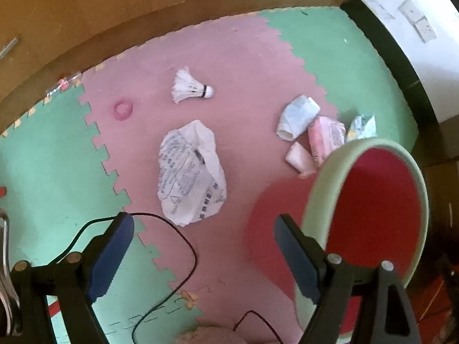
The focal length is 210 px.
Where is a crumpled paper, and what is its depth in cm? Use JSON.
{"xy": [191, 172], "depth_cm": 33.5}
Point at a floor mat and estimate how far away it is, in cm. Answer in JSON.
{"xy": [43, 159], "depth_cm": 35.8}
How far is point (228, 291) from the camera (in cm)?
34.8
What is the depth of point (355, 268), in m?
0.064
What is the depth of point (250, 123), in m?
0.414
